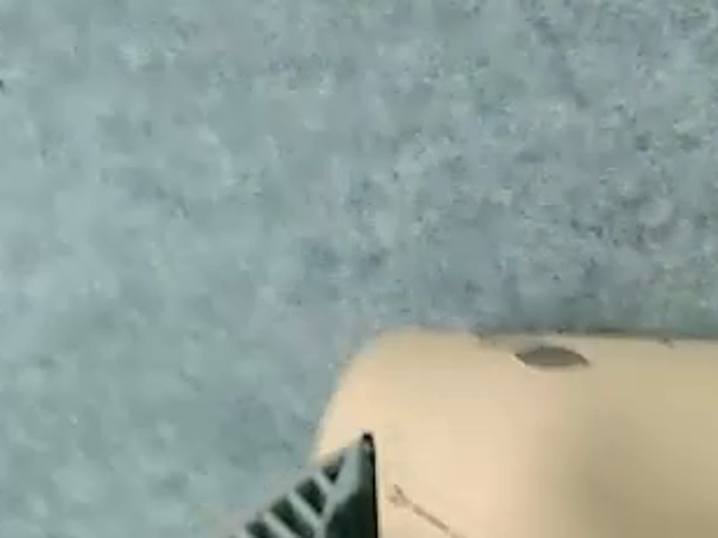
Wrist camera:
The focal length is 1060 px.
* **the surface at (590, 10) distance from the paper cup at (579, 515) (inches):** 5.5
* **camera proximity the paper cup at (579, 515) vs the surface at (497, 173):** paper cup at (579, 515)
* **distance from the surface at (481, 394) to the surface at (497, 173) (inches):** 3.3
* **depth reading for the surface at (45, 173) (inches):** 10.6
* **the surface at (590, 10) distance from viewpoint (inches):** 10.0
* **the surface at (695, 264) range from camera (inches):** 9.0
